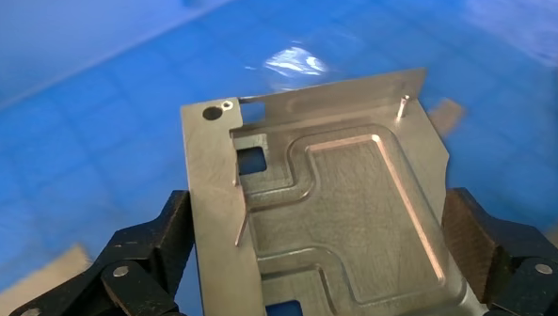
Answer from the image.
<question>Estimate the camera's range to the spot at 525,156. I need it in centimeters.</question>
<answer>23</answer>
<question>Can you tell how far the spot at 358,92 is from the camera? I need it in centimeters.</question>
<answer>21</answer>
<question>Which of the spot at 62,225 or the spot at 508,83 is the shorter distance from the camera?</question>
<answer>spot at 62,225</answer>
<question>Estimate how far from the lens the spot at 198,71 is. I need it in centimeters.</question>
<answer>29</answer>
<question>ok so the spot at 99,95 and the spot at 538,189, which one is further away from the camera in this shot</question>
<answer>spot at 99,95</answer>
